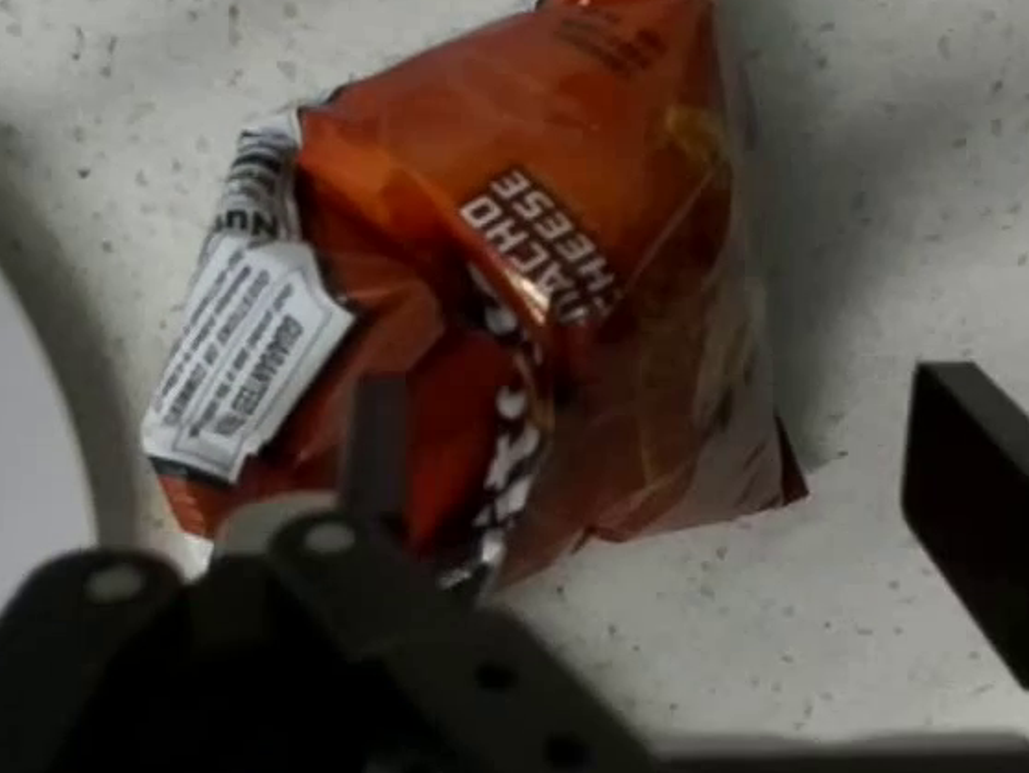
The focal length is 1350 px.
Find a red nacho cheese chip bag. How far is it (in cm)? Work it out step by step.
Position in the image: (474, 235)
Edges: (190, 291), (735, 177)
Size in pixels = √((735 − 190)² + (291 − 177)²) = 557 px
Real size ≈ 8.4 cm
Distance from the camera = focal length × real size ÷ size in pixels = 1350 × 8.4 ÷ 557 = 20.4 cm
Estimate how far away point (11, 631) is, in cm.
10.7
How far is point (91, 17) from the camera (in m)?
0.233
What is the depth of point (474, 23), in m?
0.245
